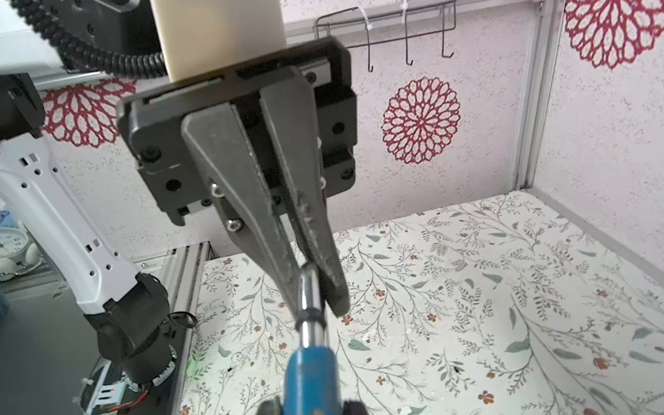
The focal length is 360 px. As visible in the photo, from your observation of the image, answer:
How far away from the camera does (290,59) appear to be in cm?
15.9

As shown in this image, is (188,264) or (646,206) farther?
(188,264)

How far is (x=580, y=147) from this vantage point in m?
0.710

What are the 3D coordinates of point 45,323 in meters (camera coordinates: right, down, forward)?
(-0.520, 0.197, 0.623)

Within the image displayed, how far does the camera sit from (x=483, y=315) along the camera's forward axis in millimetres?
537

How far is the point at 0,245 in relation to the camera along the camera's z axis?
0.763 m

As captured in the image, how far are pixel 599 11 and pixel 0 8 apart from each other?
796 mm

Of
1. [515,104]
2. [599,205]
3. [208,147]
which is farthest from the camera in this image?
[515,104]

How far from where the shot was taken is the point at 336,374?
0.086 m

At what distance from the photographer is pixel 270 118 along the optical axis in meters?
0.135

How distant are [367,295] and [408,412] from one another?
19.5 centimetres

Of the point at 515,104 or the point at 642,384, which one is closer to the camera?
the point at 642,384

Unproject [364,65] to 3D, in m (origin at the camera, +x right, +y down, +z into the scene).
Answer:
(0.059, -0.252, 0.697)

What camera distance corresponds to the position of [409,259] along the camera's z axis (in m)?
0.661

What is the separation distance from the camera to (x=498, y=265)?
619 millimetres

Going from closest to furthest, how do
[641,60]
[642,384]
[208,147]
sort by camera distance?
[208,147]
[642,384]
[641,60]

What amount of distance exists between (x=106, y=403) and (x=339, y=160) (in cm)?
50.8

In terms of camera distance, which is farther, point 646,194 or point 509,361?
point 646,194

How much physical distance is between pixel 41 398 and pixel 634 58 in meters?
1.009

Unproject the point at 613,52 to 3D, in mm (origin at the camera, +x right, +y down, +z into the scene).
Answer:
(457, -235, 618)

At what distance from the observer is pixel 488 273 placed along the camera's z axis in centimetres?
60.6

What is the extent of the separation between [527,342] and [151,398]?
1.663ft

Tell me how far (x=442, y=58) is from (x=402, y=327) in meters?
0.488
